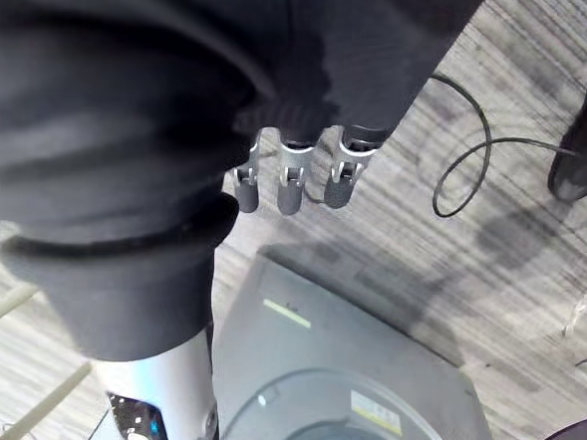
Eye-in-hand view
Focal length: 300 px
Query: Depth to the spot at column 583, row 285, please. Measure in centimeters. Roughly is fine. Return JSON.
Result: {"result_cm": 59}
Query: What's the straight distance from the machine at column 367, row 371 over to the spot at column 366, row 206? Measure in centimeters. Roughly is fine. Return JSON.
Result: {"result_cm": 30}
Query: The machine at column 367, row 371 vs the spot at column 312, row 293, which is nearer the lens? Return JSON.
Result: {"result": "machine at column 367, row 371"}
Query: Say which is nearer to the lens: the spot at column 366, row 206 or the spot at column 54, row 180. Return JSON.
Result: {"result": "spot at column 54, row 180"}
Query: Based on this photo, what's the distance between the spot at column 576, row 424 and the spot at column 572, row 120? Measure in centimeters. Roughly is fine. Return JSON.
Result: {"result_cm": 47}
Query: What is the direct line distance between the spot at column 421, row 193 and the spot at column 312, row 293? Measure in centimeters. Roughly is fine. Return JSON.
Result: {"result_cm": 28}
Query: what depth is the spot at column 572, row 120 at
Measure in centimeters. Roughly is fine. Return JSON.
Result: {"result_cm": 46}
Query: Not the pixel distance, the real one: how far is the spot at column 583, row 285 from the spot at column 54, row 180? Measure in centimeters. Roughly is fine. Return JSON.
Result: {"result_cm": 81}
